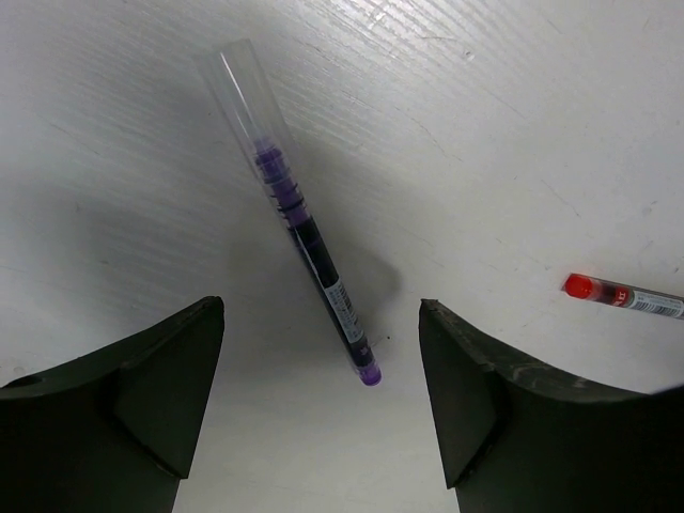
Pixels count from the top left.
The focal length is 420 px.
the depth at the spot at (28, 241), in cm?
14 centimetres.

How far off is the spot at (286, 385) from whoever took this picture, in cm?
Somewhere near 19 centimetres.

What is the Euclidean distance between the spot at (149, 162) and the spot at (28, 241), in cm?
Looks like 5 centimetres.

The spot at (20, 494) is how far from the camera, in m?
0.06 metres or so.

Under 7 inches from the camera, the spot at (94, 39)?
Yep

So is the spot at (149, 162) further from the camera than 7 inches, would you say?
Nope

